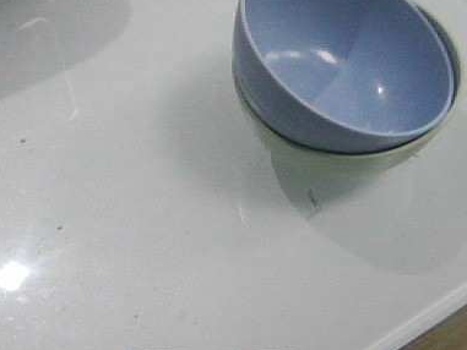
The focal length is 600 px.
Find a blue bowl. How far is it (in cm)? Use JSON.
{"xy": [347, 72], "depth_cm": 40.0}
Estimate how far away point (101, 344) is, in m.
0.347
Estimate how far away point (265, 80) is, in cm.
30.6
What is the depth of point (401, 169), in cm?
39.0
